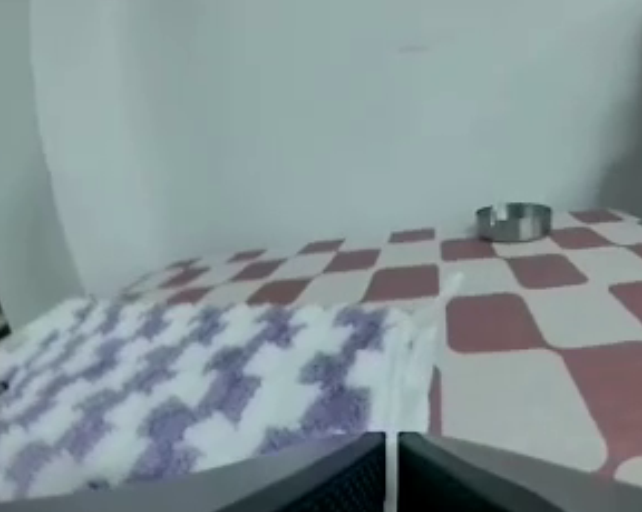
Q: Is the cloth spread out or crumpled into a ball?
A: It is spread out.
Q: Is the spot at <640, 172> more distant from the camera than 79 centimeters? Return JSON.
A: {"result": false}
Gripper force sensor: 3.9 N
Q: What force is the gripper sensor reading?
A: 3.9 N
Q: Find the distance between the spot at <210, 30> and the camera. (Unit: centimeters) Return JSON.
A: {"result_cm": 54.5}
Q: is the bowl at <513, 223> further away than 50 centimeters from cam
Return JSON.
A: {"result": false}
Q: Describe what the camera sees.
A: A purple and white patterned cloth lies on a surface with a red and white checkered pattern. A shiny metal dish sits farther back on the right, in front of a plain pale wall. The tips of a dark gripper show at the bottom edge.
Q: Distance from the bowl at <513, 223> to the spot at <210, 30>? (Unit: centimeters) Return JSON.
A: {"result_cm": 59.5}
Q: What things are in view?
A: Towel-like cloth, metal dish, checkered surface, pale wall, gripper tips
